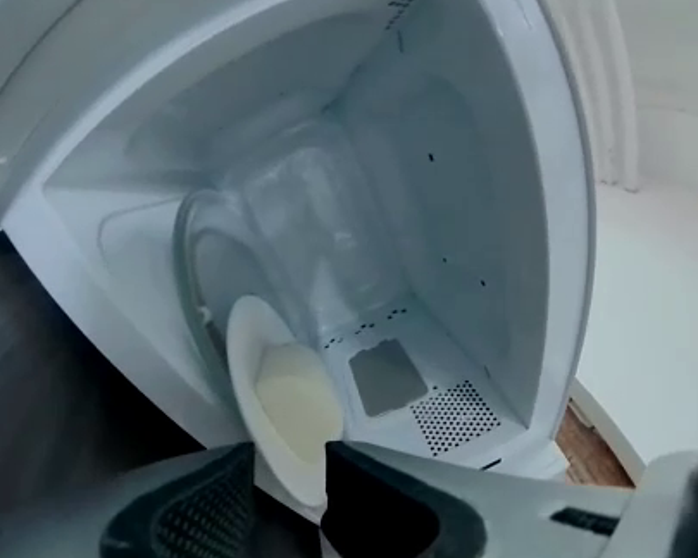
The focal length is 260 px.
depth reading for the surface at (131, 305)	3.4 inches.
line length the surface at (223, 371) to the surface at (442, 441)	7.5 inches.
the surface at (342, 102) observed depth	10.2 inches.
